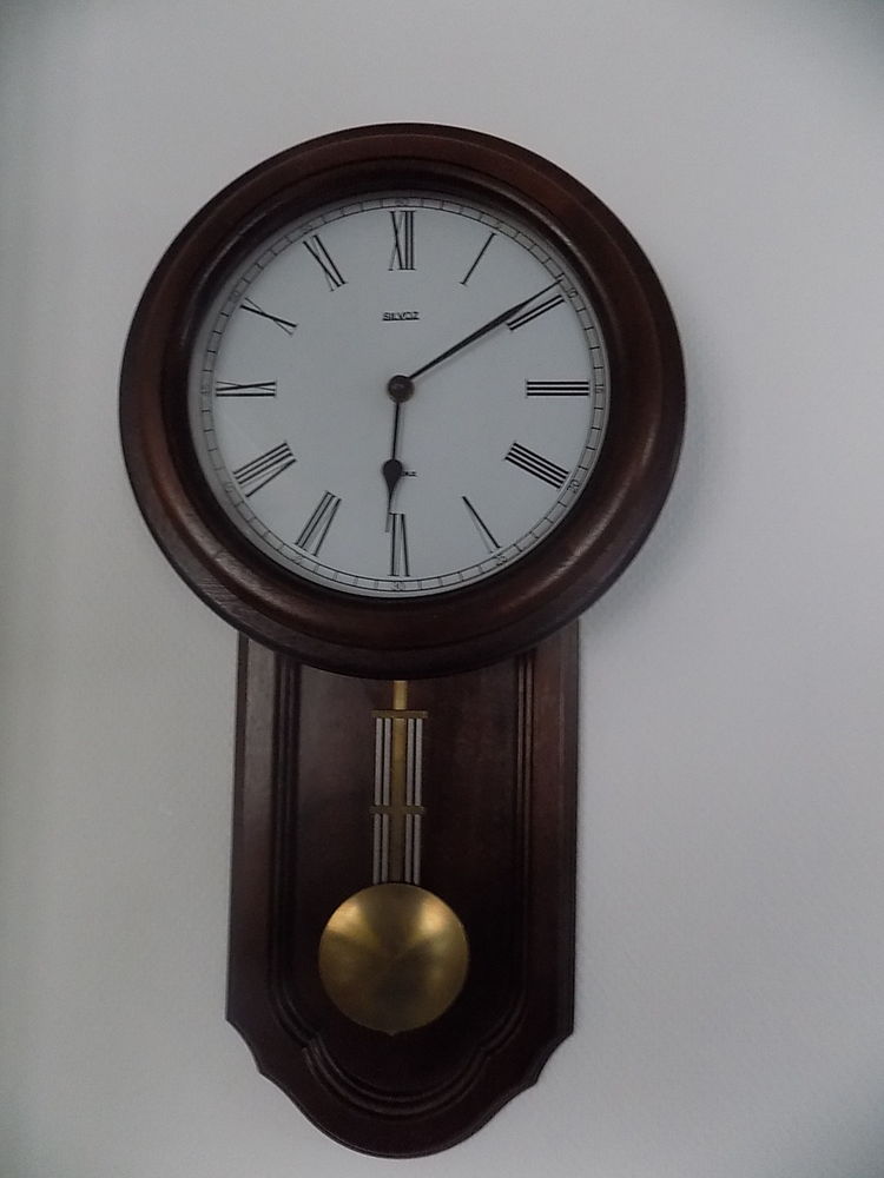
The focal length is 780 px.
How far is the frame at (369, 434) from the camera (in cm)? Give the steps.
Edge pixels: (119, 401), (687, 401)
Real span ~ 32.9 cm
Span in pixels = 687 - 119 = 568 px
Distance = focal length * real span / span in pixels = 780 * 32.9 / 568 = 45.2 cm
